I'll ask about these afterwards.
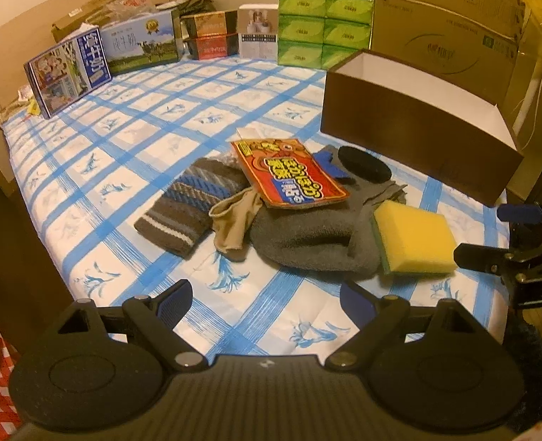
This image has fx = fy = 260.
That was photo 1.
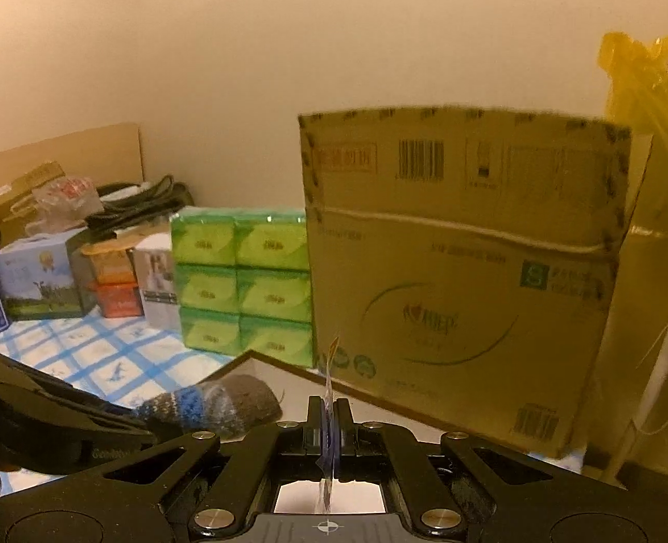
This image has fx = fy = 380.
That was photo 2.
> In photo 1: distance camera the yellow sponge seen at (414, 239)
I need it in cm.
23.4
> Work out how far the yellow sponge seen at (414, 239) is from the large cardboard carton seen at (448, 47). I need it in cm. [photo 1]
57.6
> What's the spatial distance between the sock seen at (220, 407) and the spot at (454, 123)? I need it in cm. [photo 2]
33.8
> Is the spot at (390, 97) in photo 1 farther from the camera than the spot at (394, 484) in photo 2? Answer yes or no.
Yes
